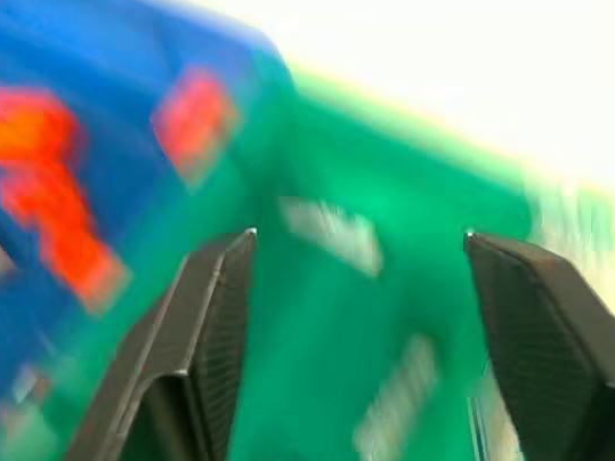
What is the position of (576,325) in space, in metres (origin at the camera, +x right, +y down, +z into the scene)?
(0.038, 0.014, 0.065)

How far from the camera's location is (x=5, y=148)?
21.6 cm

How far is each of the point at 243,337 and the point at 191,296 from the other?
0.054 feet

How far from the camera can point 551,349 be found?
0.068 m

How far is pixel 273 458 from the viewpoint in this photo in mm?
172

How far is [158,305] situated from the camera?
68mm

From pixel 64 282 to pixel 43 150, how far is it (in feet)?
0.225

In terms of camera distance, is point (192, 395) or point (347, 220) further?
point (347, 220)

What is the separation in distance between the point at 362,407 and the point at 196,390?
0.133m

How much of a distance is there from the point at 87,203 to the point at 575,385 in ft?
0.677

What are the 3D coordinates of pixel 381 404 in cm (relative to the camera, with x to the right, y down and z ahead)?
(2.9, 6.9, 18.1)

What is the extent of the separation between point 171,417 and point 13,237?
18.9 centimetres

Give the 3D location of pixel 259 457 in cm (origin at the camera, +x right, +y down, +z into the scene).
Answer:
(-1.8, 8.6, 17.2)

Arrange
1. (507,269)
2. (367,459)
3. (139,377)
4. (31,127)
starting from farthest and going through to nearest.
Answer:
1. (31,127)
2. (367,459)
3. (507,269)
4. (139,377)

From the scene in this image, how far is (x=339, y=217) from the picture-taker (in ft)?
0.670

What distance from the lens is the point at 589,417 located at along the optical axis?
0.063 m

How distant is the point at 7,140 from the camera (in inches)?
8.54

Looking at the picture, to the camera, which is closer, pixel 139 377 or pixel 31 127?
pixel 139 377

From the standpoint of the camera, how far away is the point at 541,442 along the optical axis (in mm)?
71

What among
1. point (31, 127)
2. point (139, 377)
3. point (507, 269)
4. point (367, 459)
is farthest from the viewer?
point (31, 127)

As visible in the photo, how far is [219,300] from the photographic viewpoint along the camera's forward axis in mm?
71

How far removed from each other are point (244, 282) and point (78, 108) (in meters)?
0.192

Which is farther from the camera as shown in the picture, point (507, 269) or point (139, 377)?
point (507, 269)
